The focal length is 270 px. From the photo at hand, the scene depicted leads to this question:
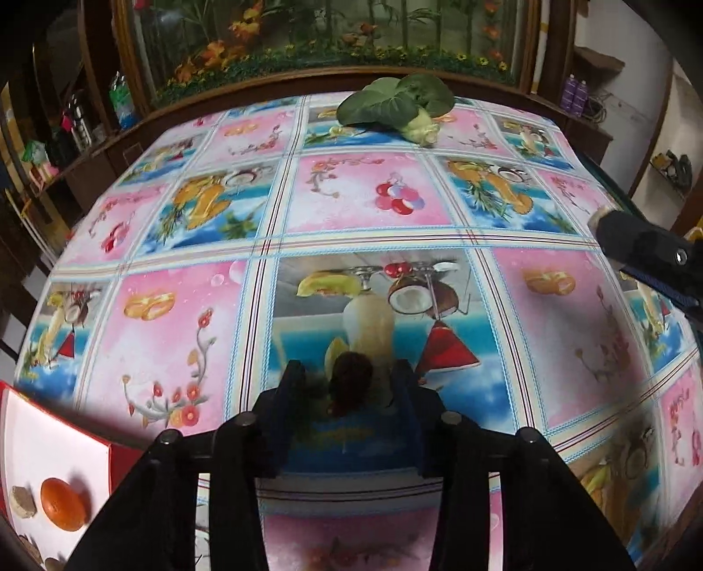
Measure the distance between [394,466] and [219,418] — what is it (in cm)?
8.7

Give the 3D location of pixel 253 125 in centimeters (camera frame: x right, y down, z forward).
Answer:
(-13.9, -25.1, 32.1)

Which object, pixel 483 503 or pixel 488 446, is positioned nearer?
pixel 483 503

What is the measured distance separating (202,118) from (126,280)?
1.257 ft

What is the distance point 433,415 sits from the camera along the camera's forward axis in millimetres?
80

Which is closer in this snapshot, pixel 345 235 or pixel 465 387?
pixel 465 387

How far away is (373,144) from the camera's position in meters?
0.272

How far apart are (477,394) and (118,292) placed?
0.862ft

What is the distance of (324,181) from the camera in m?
0.224

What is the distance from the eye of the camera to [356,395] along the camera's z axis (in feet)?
0.400

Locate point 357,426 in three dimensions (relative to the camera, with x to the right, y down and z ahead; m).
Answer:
(0.004, 0.059, 0.113)

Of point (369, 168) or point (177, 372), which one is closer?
point (177, 372)

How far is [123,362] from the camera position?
0.130 m

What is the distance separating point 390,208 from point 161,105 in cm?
134.9

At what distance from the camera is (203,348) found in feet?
0.451

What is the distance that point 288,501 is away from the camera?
9.3 cm

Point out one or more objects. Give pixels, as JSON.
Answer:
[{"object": "red tray", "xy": [53, 457]}]

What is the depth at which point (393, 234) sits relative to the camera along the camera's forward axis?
18.2 cm
